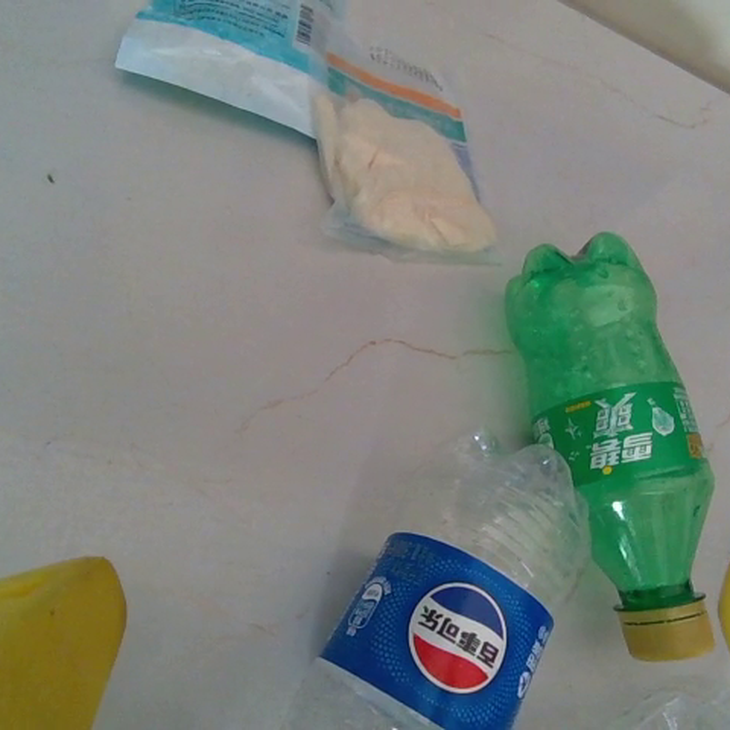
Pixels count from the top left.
If a flashlight at the yellow cap at (x=660, y=634) were aimed straight at the packet at (x=394, y=151), which way across the photo would its beam point, right or left? Answer: left
After turning the printed photo 180 degrees, which side of the yellow cap at (x=660, y=634) is the packet at (x=394, y=151) on, right or left? Answer: right
If you swept your eyes down from the top edge of the picture, which of the yellow cap at (x=660, y=634) or the green bottle at (x=610, y=403) would you come to first? Answer: the green bottle
If you could just squeeze the packet at (x=394, y=151) through an opening, would the yellow cap at (x=660, y=634) make it through that same opening? Answer: yes
